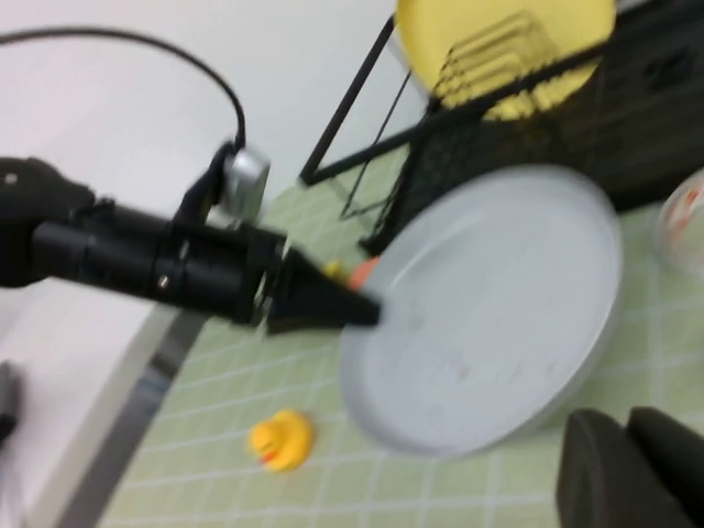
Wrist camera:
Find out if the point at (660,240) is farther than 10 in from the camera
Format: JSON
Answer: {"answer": true}
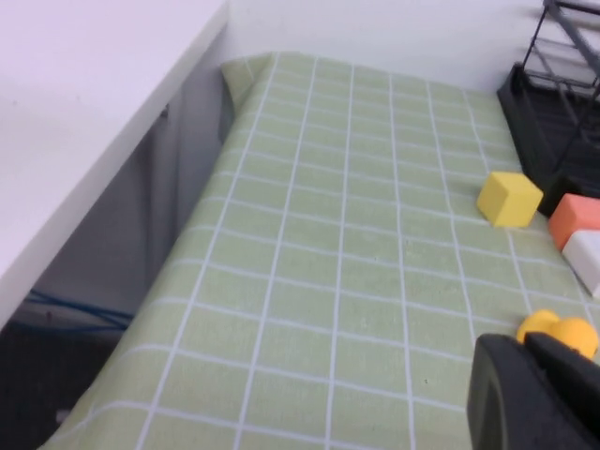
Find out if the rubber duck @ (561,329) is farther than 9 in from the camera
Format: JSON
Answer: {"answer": true}
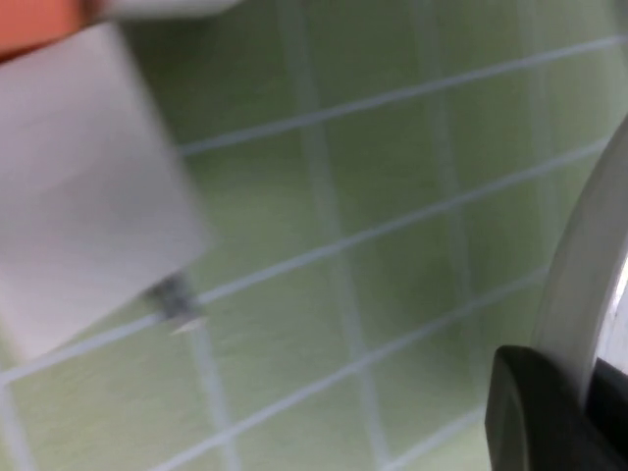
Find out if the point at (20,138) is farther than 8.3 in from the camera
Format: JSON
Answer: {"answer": false}
